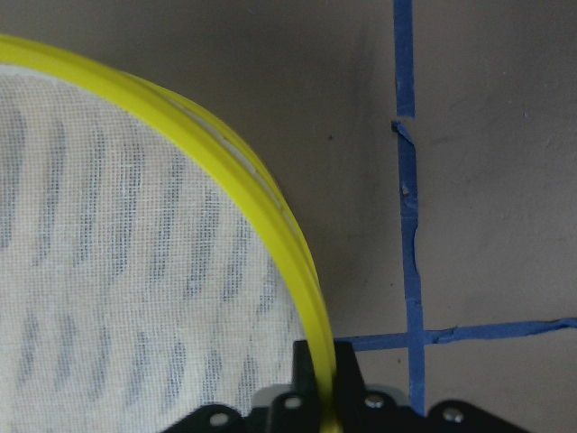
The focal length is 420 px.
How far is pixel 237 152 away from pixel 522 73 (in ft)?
0.64

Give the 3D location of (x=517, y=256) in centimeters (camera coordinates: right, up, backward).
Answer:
(13.5, -2.3, -24.9)

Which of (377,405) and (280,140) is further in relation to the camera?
(280,140)

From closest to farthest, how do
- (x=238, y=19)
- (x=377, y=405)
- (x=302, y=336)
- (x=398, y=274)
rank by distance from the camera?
1. (x=377, y=405)
2. (x=302, y=336)
3. (x=238, y=19)
4. (x=398, y=274)

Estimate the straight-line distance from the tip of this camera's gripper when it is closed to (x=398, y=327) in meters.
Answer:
0.11

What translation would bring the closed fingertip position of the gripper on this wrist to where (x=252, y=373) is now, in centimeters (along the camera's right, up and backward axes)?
(-2.6, 0.0, 0.5)

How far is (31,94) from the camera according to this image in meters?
0.14

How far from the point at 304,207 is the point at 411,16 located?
0.388 feet

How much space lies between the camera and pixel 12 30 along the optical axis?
8.89 inches

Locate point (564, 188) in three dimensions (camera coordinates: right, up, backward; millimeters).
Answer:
(159, 17, -241)

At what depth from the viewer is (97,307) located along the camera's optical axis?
156 millimetres

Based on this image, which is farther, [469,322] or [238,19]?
[469,322]

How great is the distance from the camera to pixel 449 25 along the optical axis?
8.87 inches

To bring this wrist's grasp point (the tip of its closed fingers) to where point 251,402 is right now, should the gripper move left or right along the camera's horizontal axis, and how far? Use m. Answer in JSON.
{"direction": "left", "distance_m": 0.027}

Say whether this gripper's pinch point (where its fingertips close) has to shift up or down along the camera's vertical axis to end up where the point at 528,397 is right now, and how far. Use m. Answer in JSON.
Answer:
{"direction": "down", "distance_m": 0.057}

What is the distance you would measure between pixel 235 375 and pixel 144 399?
38 millimetres

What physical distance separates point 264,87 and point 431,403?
220 mm

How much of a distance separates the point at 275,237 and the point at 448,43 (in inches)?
7.04

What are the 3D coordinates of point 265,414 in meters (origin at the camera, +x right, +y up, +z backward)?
(-0.007, -0.054, -0.115)

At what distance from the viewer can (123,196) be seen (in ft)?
0.48

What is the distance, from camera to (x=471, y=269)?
250 millimetres

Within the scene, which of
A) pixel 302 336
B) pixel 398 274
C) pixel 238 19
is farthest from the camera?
pixel 398 274

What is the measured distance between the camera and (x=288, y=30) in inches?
8.89

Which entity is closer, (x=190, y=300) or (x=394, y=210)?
(x=190, y=300)

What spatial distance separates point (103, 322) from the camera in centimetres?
15.7

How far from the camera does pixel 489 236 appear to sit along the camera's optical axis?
247 mm

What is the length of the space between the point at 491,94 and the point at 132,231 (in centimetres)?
20.1
